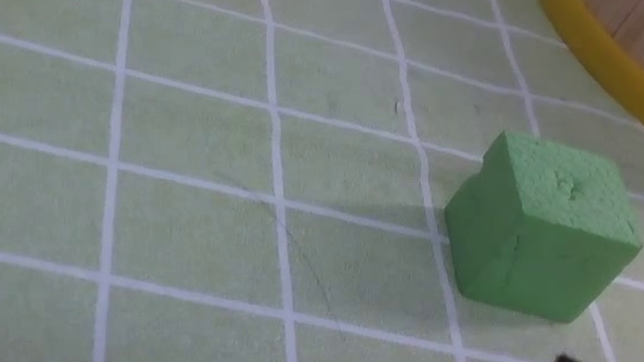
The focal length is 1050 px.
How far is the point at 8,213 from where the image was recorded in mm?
245

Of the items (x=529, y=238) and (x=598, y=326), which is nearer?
(x=529, y=238)

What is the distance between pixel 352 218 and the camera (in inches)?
11.62

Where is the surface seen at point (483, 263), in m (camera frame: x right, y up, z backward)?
(0.042, -0.022, -0.285)

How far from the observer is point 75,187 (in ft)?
0.85

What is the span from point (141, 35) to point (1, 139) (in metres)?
0.07

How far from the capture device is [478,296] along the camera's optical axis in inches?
11.47

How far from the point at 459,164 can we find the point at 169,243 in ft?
0.36

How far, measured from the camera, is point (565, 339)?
298mm

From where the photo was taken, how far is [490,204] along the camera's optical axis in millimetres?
289

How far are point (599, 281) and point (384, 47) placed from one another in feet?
0.37

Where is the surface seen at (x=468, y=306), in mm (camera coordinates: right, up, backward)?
(39, -34, -290)

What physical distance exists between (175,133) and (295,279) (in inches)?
2.15

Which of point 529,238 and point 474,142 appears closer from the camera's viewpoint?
point 529,238

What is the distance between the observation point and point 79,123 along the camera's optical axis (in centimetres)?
27.5

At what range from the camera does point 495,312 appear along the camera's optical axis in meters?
0.29

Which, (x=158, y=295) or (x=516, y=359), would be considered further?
(x=516, y=359)

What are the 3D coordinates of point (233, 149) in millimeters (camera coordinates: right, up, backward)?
(-25, 9, -294)

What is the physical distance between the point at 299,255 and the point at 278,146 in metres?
0.04

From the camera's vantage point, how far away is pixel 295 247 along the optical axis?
0.28 m

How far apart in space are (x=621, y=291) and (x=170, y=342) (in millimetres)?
146

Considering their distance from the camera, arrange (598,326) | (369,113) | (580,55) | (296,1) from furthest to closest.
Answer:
(580,55) > (296,1) > (369,113) > (598,326)

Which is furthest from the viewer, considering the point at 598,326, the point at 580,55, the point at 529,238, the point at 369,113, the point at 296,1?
the point at 580,55
